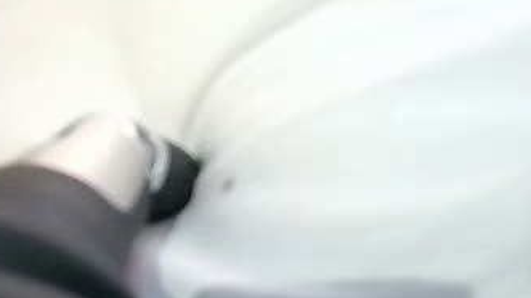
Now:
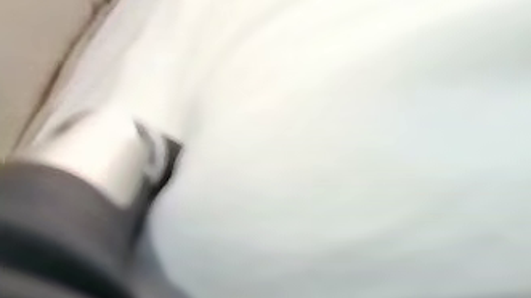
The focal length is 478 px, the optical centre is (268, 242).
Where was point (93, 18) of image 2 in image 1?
out of view
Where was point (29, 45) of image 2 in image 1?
out of view
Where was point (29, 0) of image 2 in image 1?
out of view
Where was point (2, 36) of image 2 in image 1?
out of view
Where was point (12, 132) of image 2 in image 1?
out of view
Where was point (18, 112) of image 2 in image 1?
out of view
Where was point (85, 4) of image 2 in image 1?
out of view
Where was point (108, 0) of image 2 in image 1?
out of view
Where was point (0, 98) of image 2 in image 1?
out of view
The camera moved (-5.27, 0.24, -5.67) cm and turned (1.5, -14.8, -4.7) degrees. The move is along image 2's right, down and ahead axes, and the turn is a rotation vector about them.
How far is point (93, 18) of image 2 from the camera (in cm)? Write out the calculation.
Same point in image 1: out of view, so can't triangulate
Depth by eye ≈ 86.4 cm
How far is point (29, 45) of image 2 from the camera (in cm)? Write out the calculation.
Same point in image 1: out of view, so can't triangulate
Depth by eye ≈ 78.4 cm
